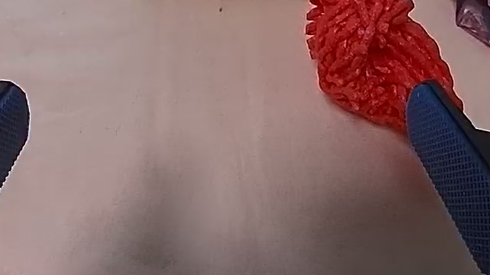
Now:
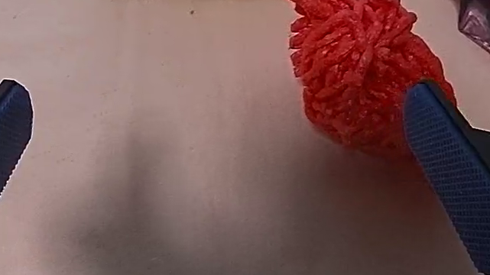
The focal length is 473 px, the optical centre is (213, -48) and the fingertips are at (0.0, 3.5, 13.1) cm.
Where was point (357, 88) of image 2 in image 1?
[363, 57]
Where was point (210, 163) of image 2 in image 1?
[235, 136]
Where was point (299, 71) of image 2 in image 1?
[314, 52]
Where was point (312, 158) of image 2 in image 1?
[325, 127]
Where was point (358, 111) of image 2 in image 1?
[365, 82]
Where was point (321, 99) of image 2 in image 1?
[333, 71]
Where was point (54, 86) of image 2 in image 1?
[97, 72]
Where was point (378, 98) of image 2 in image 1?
[382, 73]
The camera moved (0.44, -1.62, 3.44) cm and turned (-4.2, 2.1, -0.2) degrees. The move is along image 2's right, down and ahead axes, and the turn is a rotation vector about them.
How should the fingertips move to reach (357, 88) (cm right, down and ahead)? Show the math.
In image 1: (363, 57)
Lens distortion: large, but it mostly cancels out here
Without the rotation = (363, 57) rotated by (4.2, -2.1, 0.2) degrees = (342, 21)
Shift in y = 21 - 88 = -67 px
Pixels from centre = 21 - (-48) = 69 px
Depth = (focal length * move down - pixels from centre * move ahead) / shift = (473 * (-1.62) - 69 * 3.44) / (-67) = (-766.26 - 237.36) / (-67) = -1003.62 / (-67) = 15.0 cm
Right of the camera ≈ 4.8 cm
Down from the camera ≈ 4.6 cm
From the fingertips = (right, down, depth) - fingertips = (4.8, 4.6, 15.0) - (0.0, 3.5, 13.1) = (4.8, 1.1, 1.9) cm
Is that point where the fingertips would close? maybe
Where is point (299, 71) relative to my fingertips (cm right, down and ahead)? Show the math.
In image 1: (314, 52)
Lens distortion: small
Without the rotation = (314, 52) rotated by (4.2, -2.1, 0.2) degrees = (295, 16)
Shift in y = 16 - 71 = -55 px
Pixels from centre = 16 - (-48) = 64 px
Depth = (focal length * move down - pixels from centre * move ahead) / shift = (473 * (-1.62) - 64 * 3.44) / (-55) = (-766.26 - 220.16) / (-55) = -986.42 / (-55) = 17.9 cm
Right of the camera = (x - centre x) * depth / focal length = (299 - 213) * 17.9 / 473 = 3.3 cm
Down from the camera = (y - centre y) * depth / focal length = (71 - (-48)) * 17.9 / 473 = 4.5 cm
From the fingertips = (right, down, depth) - fingertips = (3.3, 4.5, 17.9) - (0.0, 3.5, 13.1) = (3.3, 1.0, 4.8) cm
Is that point where the fingertips would close? no
